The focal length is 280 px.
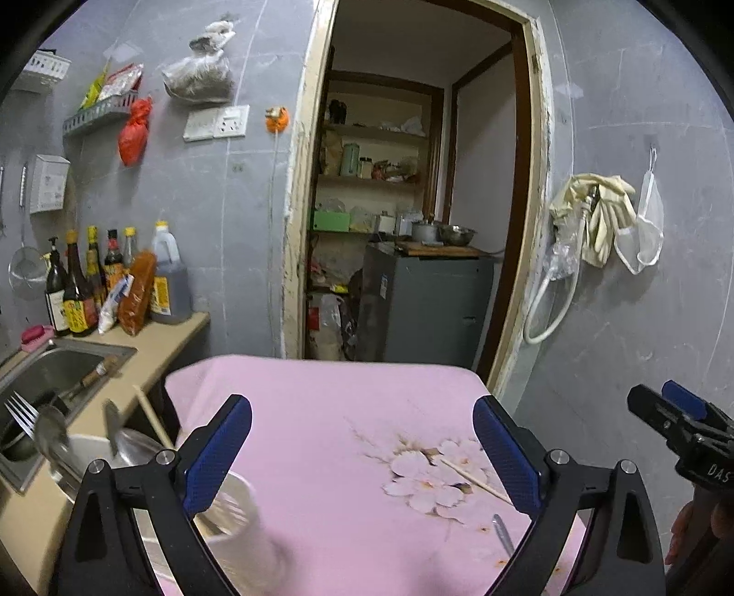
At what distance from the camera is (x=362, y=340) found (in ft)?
5.32

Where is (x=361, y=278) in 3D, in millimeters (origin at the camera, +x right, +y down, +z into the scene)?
(-7, -242, 1676)

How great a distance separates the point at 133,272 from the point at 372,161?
1.77 meters

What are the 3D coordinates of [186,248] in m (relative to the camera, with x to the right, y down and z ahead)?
(-0.458, -0.185, 0.618)

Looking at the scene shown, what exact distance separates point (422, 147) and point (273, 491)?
2182mm

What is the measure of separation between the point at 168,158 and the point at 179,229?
0.21 metres

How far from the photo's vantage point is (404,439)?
364 millimetres

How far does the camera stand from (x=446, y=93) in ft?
4.91

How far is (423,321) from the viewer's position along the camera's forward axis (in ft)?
3.93

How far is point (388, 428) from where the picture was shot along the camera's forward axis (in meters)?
0.38

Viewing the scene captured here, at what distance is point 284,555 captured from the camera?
18.8 cm

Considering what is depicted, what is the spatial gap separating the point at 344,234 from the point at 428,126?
1.04m

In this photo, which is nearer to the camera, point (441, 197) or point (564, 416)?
point (564, 416)

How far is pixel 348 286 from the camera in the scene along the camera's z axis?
1834mm

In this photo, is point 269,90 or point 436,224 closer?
point 269,90

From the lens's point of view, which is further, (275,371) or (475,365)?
(475,365)

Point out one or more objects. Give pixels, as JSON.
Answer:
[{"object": "fork", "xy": [21, 413]}, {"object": "white utensil holder", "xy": [239, 527]}]

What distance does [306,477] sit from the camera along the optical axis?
28.7cm
